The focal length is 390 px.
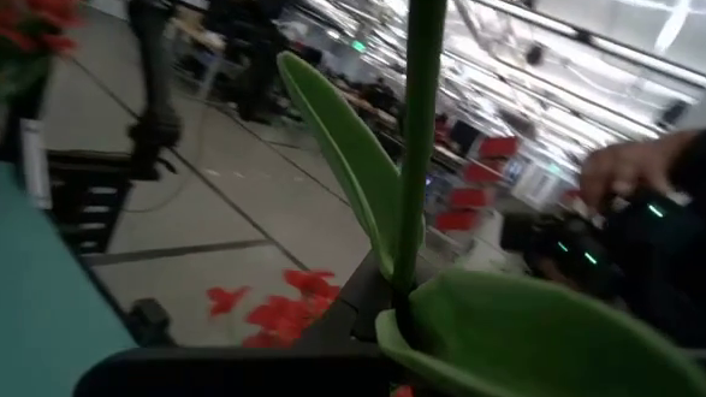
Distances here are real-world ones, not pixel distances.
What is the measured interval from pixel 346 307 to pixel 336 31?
5.621 m

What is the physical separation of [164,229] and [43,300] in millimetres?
1971

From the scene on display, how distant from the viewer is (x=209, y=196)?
2.970 meters

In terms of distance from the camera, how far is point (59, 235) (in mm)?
601

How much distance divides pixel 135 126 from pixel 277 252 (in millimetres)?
1980

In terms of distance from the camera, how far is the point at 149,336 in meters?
0.485

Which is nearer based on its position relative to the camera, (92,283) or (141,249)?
(92,283)

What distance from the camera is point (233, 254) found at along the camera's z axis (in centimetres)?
245.4

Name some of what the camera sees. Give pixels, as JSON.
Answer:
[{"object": "green stem", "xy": [416, 150]}]

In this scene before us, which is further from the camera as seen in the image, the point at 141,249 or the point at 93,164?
the point at 141,249

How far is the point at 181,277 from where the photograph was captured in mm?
2031

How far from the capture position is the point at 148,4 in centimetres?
86.2

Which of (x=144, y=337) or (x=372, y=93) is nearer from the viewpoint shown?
(x=144, y=337)

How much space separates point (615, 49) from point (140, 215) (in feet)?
12.083

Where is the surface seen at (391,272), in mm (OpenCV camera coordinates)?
(9, 17, 88)

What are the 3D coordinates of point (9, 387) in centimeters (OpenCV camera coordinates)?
(-34.3, 18.9, 39.0)

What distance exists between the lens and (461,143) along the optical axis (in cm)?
477.7

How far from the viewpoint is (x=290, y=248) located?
288.5cm
